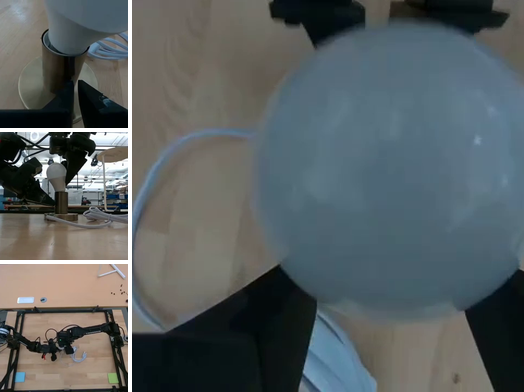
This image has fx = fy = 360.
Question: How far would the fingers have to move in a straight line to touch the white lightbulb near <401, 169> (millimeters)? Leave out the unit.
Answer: 49

